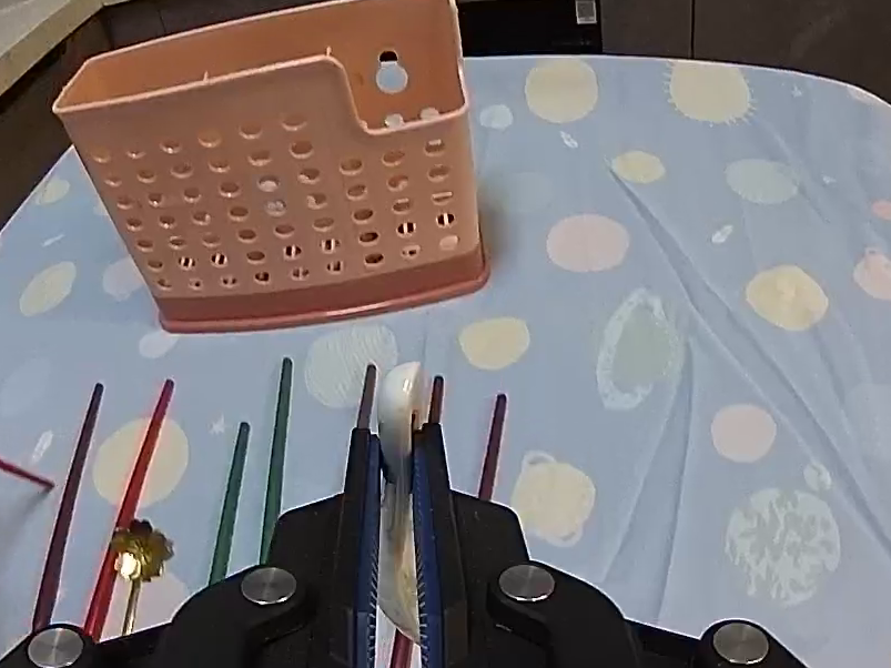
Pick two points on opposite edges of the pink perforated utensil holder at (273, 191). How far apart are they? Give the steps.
Real size ≈ 16.1 cm
Edge pixels: (248, 17), (303, 326)
Apparent size = √((303 - 248)² + (326 - 17)²) = 314 px
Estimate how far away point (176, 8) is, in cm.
86.8
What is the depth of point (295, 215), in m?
0.317
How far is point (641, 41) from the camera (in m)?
0.797
